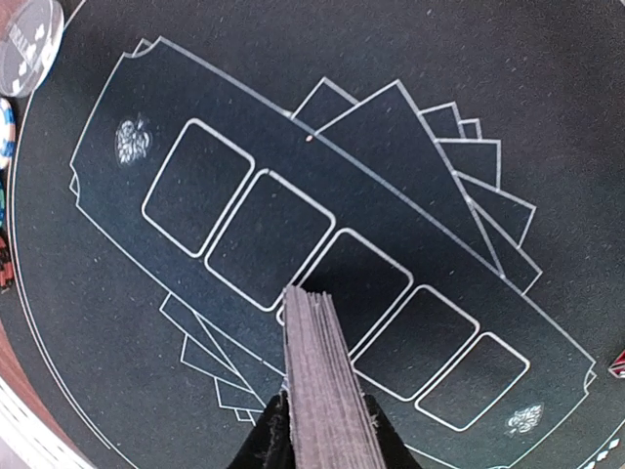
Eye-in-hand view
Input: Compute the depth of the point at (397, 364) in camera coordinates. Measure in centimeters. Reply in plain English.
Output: I'd say 12.3 cm.
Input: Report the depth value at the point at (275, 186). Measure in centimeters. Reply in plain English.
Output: Roughly 11.7 cm.
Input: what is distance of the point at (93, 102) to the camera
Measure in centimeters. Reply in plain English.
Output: It's roughly 12.0 cm from the lens.
